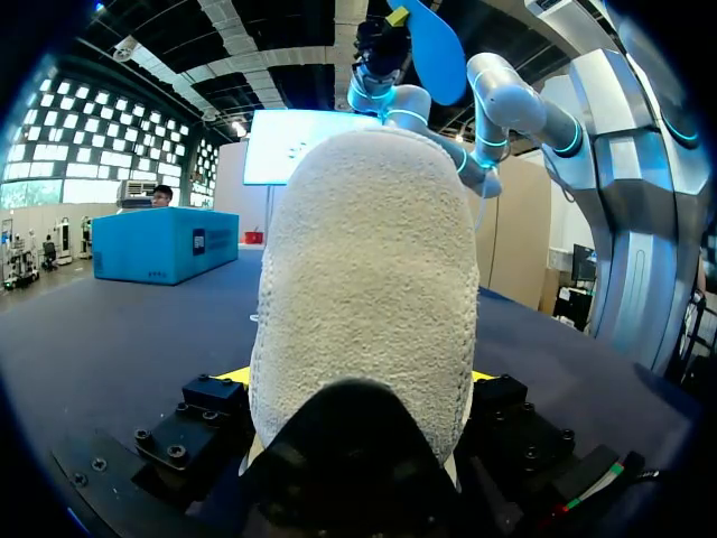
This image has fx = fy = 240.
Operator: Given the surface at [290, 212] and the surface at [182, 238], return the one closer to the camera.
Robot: surface at [290, 212]
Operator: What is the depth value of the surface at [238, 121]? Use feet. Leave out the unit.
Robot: 15.1
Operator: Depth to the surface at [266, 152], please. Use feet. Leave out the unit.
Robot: 5.0
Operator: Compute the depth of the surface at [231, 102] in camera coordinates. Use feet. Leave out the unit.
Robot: 13.0
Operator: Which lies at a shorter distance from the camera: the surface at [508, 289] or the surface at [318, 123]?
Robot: surface at [318, 123]
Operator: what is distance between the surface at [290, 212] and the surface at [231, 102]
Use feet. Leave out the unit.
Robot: 20.9
